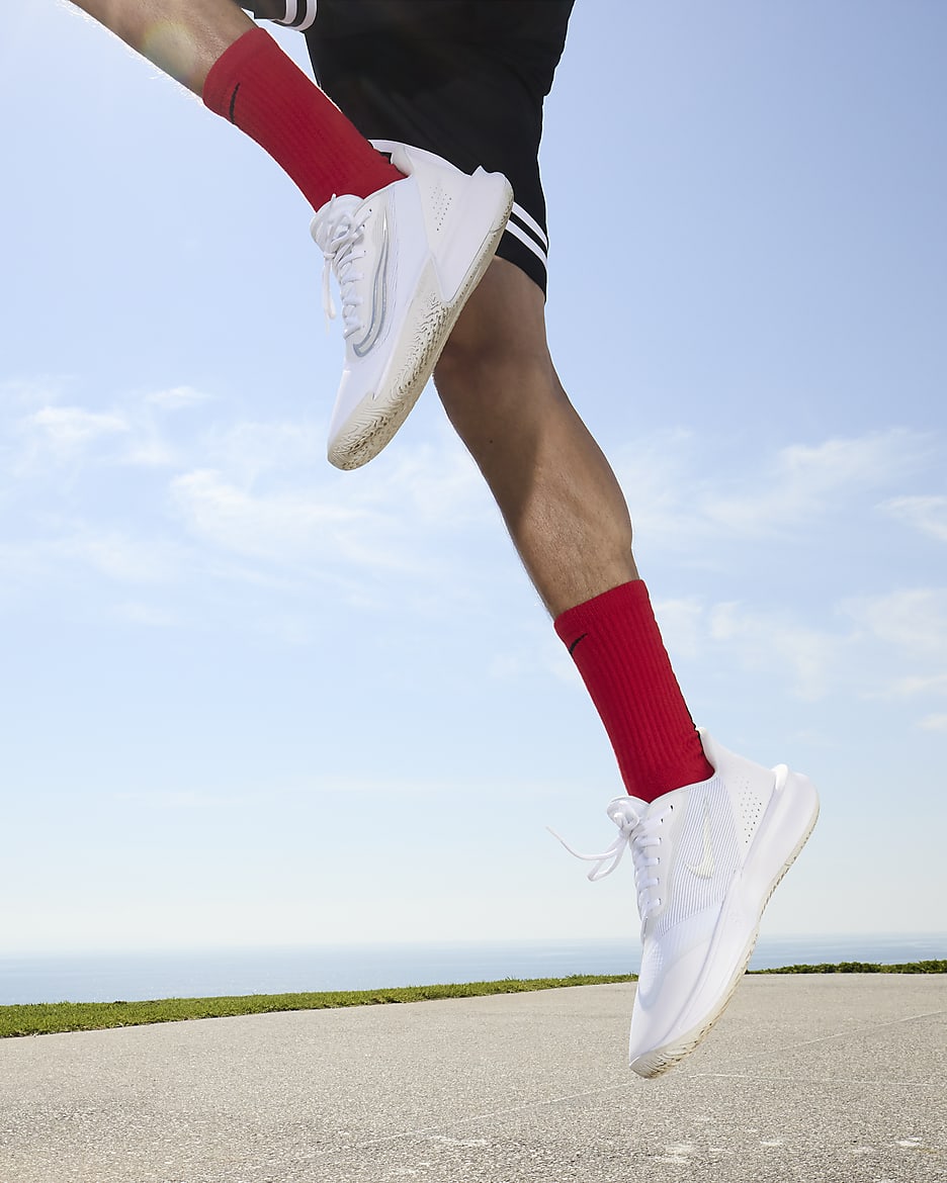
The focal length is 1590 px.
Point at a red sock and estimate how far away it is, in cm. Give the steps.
Pixel: (635, 691)
Endpoints: (596, 597), (674, 788)
Size in the image = √((674 - 596)² + (788 - 597)²) = 206 px
Actual size ≈ 18.2 cm
Distance = focal length · actual size / size in the image = 1590 · 18.2 / 206 = 140.5 cm
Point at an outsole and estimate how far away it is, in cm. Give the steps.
Pixel: (701, 1030)
Endpoints: (654, 1078), (816, 799)
Size in the image = √((816 - 654)² + (1078 - 799)²) = 323 px
Actual size ≈ 26.5 cm
Distance = focal length · actual size / size in the image = 1590 · 26.5 / 323 = 130.4 cm
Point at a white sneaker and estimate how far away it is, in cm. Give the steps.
Pixel: (702, 892)
Endpoints: (646, 1074), (745, 759)
Size in the image = √((745 - 646)² + (1074 - 759)²) = 330 px
Actual size ≈ 28.1 cm
Distance = focal length · actual size / size in the image = 1590 · 28.1 / 330 = 135.4 cm
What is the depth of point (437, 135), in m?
1.446
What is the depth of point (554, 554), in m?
1.403
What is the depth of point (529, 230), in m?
1.465
